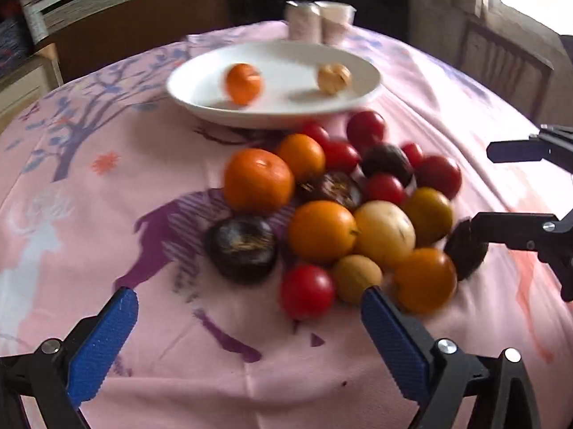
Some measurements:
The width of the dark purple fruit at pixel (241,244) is 39 mm.
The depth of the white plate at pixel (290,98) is 285 mm.
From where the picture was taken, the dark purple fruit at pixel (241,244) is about 155 mm away.
